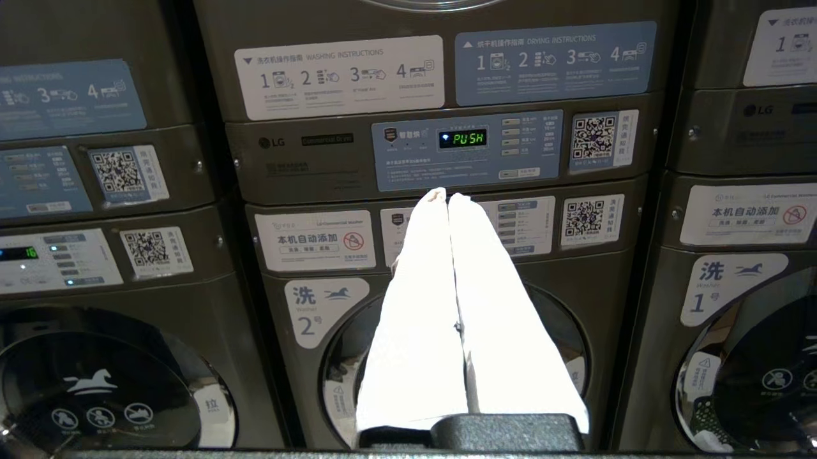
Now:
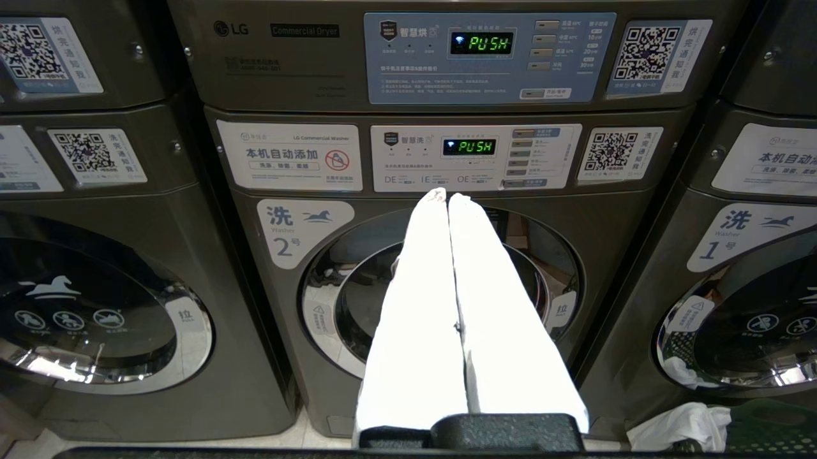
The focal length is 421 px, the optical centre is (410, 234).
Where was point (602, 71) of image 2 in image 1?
[562, 153]
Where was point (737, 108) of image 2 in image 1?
[681, 174]
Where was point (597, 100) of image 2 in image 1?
[562, 176]
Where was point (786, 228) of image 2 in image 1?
[759, 275]
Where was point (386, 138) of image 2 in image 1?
[393, 218]
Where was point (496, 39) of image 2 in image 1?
[473, 135]
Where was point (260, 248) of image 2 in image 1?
[284, 330]
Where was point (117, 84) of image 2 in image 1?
[180, 191]
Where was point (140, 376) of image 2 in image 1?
out of view
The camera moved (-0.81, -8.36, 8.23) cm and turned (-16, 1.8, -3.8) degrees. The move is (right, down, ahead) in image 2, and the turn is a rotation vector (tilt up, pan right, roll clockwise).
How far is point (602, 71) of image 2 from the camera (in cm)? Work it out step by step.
In image 1: (562, 153)
Lens distortion: small
Corrected for the turn = (562, 153) rotated by (16, -1.8, 3.8) degrees = (571, 34)
Parallax in y = 34 - 71 = -37 px
Pixels from centre = 34 - 234 = -200 px
Depth = (focal length * move down - pixels from centre * move ahead) / parallax = (421 * (-8.36) - (-200) * 8.23) / (-37) = (-3519.56 - (-1646)) / (-37) = -1873.56 / (-37) = 50.6 cm
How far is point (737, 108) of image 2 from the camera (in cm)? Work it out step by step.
In image 1: (681, 174)
Lens distortion: small
Corrected for the turn = (681, 174) rotated by (16, -1.8, 3.8) degrees = (690, 68)
Parallax in x = 690 - 737 = -47 px
Pixels from centre = 690 - 410 = 280 px
Depth = (focal length * move right - pixels from centre * move ahead) / parallax = (421 * (-0.81) - 280 * 8.23) / (-47) = (-341.01 - 2304.4) / (-47) = -2645.41 / (-47) = 56.3 cm
